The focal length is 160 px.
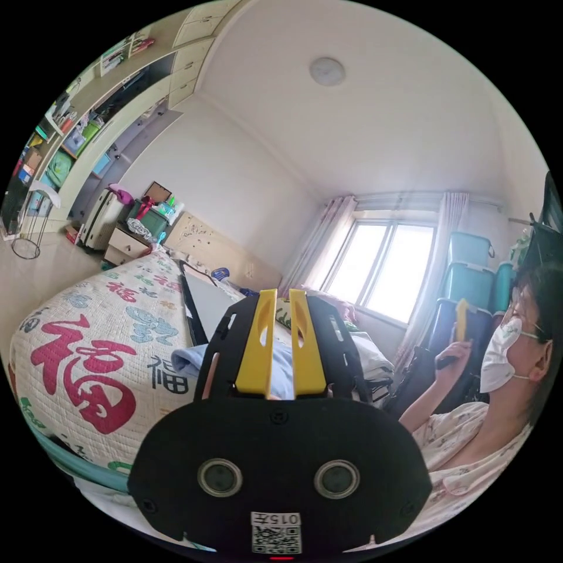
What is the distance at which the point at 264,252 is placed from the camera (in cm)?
275.1

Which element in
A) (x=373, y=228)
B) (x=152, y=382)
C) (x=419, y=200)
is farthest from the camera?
(x=373, y=228)

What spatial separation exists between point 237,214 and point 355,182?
6.505ft

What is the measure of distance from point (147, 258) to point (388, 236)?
114.28 inches

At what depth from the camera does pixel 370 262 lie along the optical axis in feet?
7.326

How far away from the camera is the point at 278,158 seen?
2433mm

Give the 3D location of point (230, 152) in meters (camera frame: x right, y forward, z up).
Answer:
(-0.860, 2.011, 2.140)

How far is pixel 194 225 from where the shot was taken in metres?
2.039

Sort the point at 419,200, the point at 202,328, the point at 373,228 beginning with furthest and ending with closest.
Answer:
the point at 373,228 > the point at 419,200 > the point at 202,328

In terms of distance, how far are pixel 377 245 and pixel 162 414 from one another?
2.769 m

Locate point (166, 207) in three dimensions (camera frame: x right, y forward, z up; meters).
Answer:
(-1.463, 1.603, 0.996)

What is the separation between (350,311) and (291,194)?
92.46 inches

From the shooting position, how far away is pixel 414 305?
1.555m

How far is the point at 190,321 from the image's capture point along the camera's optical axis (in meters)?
0.519

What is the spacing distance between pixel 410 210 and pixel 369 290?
130.7 centimetres

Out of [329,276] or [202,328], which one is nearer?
[202,328]

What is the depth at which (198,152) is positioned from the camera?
176.1 centimetres

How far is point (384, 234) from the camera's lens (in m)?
2.206

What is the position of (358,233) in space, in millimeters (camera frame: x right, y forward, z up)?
(1284, 2610, 930)

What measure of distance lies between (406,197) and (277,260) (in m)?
2.367

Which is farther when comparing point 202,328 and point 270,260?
point 270,260

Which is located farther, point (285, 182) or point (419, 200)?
point (285, 182)

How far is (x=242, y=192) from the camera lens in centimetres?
230.8
